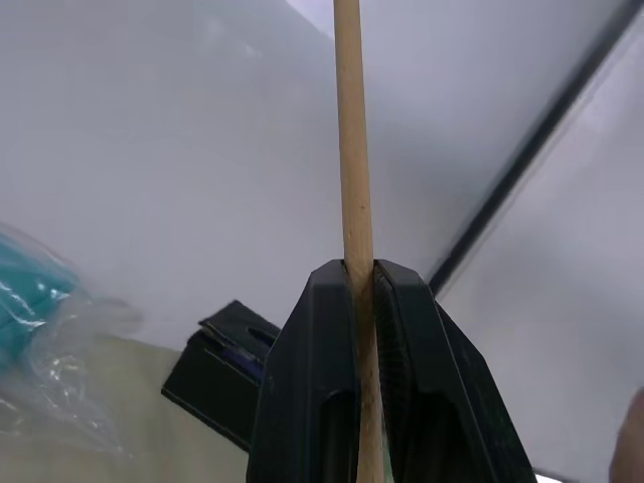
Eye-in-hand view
Camera distance of the wooden chopstick seen at (x=348, y=130)?
10.1 cm
Report the depth value at pixel (x=446, y=259).
88.6 cm
what is distance between the wooden chopstick seen at (x=348, y=130) and pixel (x=568, y=146)
89.7 cm
Depth reading at pixel (x=38, y=311)?
32.3 cm
Camera-to-pixel (x=394, y=298) range?
7.5 cm
Camera-to-pixel (x=321, y=320) range?
6.8 cm
Let me check the distance from pixel (x=321, y=320) to pixel (x=38, y=311).
34.8 cm
